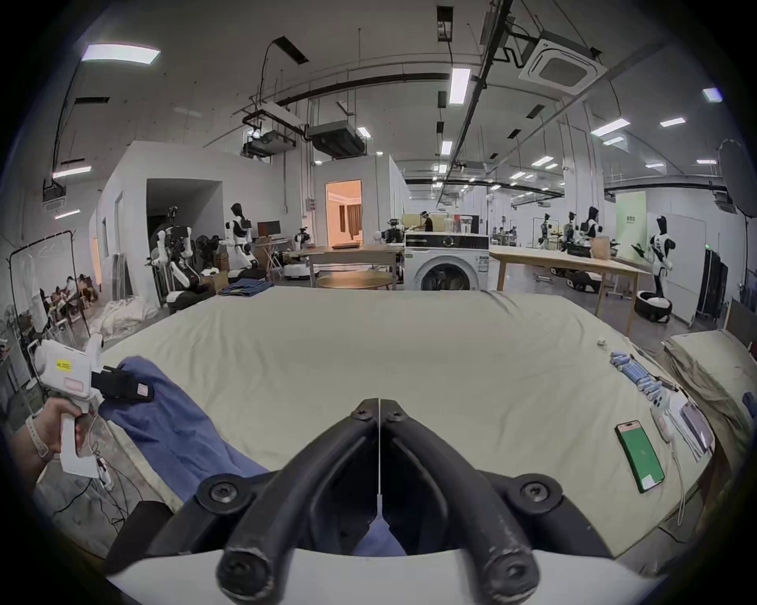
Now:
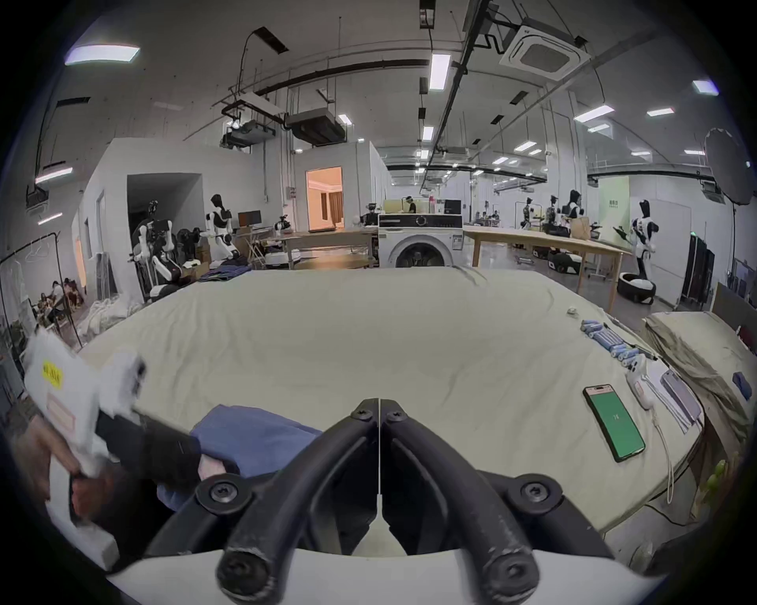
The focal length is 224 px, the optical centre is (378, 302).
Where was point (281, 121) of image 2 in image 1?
[302, 132]
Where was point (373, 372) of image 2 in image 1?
[423, 415]
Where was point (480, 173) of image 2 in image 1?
[497, 187]
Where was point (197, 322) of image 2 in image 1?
[222, 344]
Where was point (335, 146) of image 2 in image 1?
[355, 159]
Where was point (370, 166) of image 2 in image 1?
[390, 180]
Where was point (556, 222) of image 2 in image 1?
[575, 239]
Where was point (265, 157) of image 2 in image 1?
[285, 167]
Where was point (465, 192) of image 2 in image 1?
[482, 206]
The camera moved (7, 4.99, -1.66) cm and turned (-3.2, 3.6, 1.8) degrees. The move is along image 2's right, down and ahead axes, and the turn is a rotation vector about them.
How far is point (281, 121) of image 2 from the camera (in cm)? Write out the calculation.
In image 1: (302, 132)
Lens distortion: too large to triangulate
Depth by eye: about 412.7 cm
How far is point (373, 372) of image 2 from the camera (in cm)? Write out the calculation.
In image 1: (423, 415)
Lens distortion: too large to triangulate
Depth by eye: about 38.6 cm
